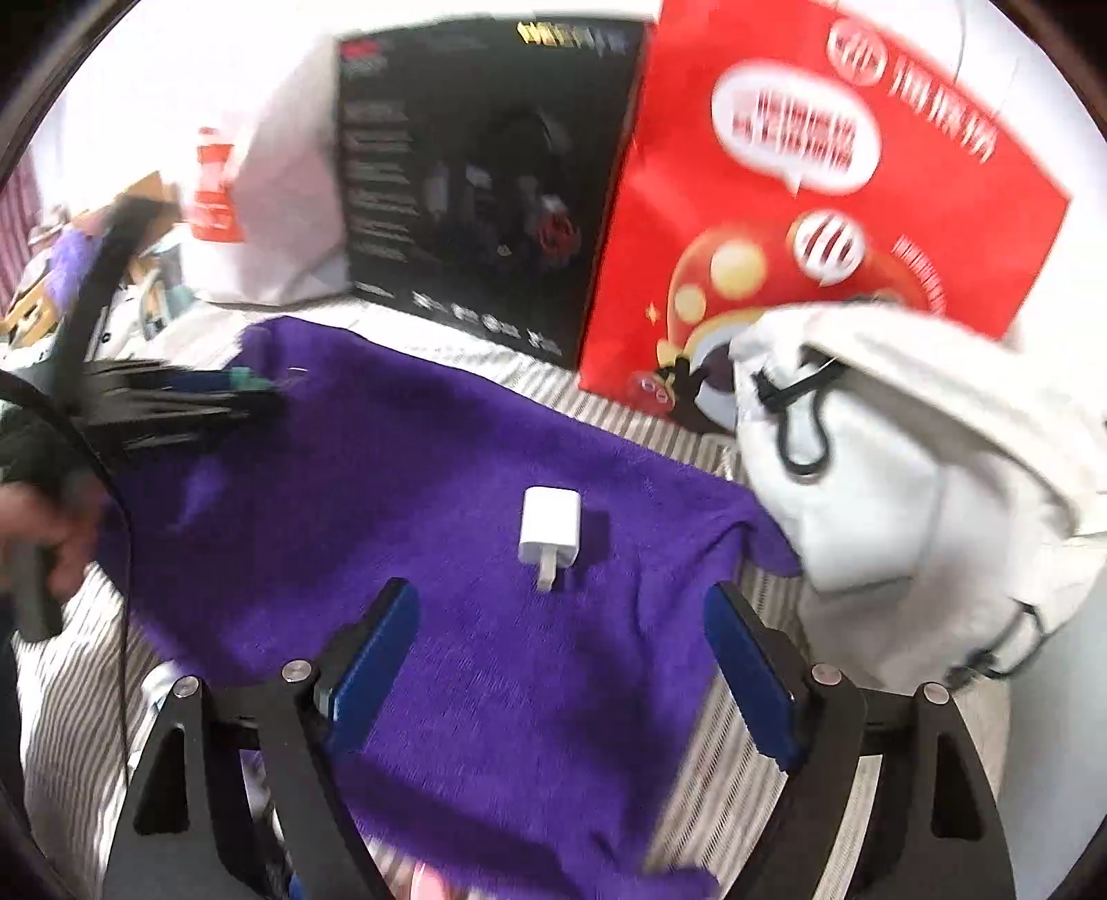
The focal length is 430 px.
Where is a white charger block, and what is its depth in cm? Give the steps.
Position in the image: (551, 511)
Endpoints: (544, 592), (555, 488)
Span in the image = √((555 - 544)² + (592 - 488)²) = 105 px
Physical span ≈ 4.8 cm
Distance = focal length · physical span / span in the image = 430 · 4.8 / 105 = 19.7 cm
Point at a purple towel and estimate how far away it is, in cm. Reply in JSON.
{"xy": [520, 757], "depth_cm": 14.7}
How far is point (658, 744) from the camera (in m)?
0.14
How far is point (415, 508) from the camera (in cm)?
21.0
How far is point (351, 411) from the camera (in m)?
0.24
